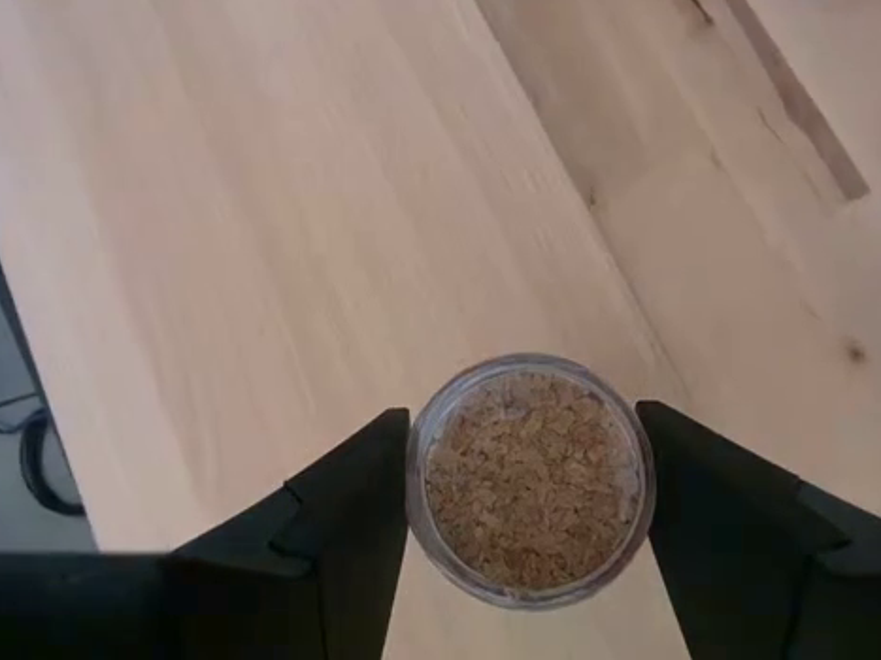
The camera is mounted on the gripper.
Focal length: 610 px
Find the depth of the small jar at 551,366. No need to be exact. Approximately 9 centimeters.
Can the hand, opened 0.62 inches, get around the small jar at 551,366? No.
